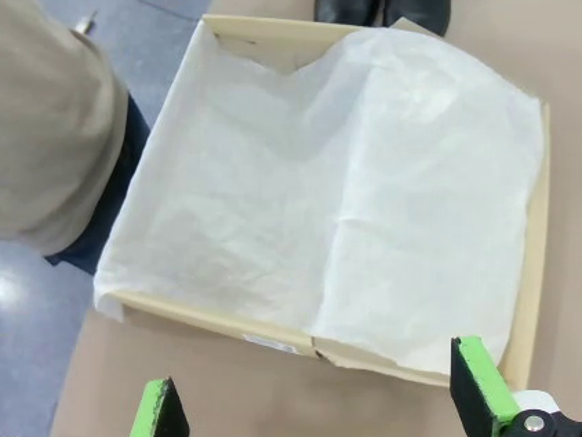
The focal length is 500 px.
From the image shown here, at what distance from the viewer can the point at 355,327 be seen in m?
0.384

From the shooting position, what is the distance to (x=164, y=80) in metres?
1.761

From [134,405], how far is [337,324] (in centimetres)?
27.0

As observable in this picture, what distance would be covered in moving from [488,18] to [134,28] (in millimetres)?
1641

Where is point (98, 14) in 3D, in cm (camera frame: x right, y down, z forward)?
(-84.1, -89.9, 195.4)

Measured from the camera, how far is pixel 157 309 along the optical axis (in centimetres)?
45.1

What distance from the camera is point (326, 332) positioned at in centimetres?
37.5

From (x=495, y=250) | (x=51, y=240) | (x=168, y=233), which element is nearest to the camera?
(x=495, y=250)

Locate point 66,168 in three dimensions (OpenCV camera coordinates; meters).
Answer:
(-0.277, -0.062, 0.572)

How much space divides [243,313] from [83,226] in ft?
0.944

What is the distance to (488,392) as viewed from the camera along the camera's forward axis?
0.107 meters

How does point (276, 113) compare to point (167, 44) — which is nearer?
point (276, 113)

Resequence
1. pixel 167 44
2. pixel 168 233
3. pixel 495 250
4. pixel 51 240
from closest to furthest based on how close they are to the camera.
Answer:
pixel 495 250
pixel 168 233
pixel 51 240
pixel 167 44

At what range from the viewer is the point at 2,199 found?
50.9 cm

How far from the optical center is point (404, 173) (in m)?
0.428

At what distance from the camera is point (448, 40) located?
2.019ft

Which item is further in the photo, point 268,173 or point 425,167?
point 268,173

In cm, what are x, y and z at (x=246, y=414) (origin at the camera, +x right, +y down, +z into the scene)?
(-4.6, 20.2, 48.6)

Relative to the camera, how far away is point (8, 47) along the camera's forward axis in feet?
1.479

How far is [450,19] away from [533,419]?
0.645 m

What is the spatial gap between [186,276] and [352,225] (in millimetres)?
191

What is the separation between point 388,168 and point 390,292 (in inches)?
4.31

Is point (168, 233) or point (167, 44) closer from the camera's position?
point (168, 233)
